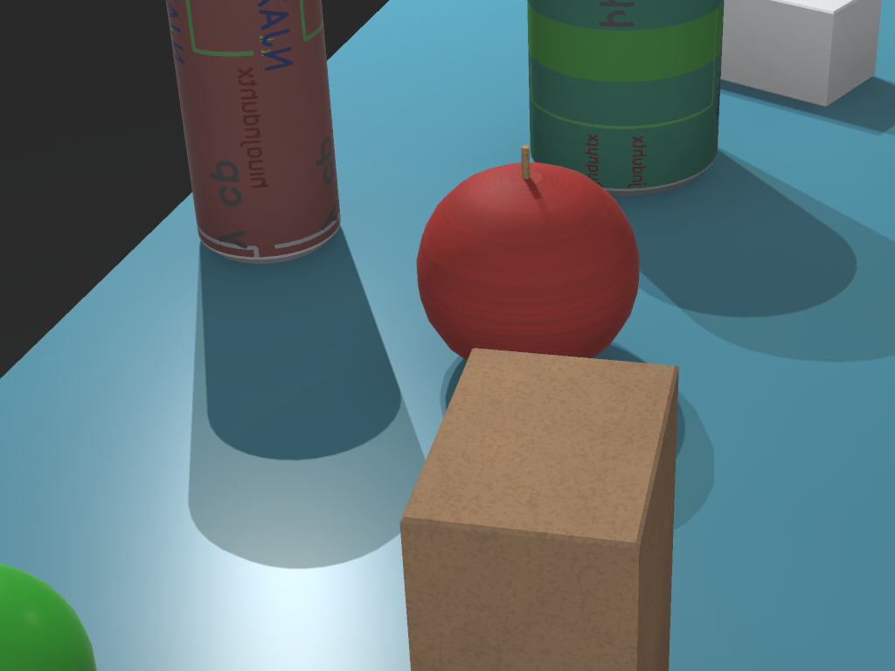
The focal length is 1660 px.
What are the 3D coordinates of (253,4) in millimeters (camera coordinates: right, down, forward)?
(-64, -109, 548)

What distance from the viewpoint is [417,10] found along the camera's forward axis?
0.82 m

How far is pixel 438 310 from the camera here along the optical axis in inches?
20.04

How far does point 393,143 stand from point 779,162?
156 mm

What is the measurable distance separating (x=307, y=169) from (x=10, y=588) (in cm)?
25.1

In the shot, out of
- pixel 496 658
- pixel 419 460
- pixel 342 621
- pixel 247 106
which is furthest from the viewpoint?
pixel 247 106

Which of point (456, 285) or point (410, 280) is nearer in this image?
point (456, 285)

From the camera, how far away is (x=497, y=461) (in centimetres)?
33.5

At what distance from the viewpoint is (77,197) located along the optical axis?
7.187 feet

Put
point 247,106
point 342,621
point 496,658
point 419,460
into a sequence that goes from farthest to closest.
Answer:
point 247,106, point 419,460, point 342,621, point 496,658

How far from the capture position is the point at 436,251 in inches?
19.90

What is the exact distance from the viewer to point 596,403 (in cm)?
35.2

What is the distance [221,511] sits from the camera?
478 millimetres

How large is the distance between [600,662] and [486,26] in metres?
0.51

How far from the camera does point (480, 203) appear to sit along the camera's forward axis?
0.50m

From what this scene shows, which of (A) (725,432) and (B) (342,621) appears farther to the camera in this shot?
(A) (725,432)

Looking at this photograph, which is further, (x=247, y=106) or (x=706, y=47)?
(x=706, y=47)

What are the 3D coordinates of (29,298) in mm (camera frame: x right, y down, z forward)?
(-494, -44, 1965)

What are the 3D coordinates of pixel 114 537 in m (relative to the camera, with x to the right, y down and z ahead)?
(-0.094, 0.057, 0.470)

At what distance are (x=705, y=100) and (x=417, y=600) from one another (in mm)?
343

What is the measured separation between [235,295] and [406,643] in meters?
0.19

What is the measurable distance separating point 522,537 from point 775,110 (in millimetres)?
422

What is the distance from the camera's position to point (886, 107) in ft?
2.28
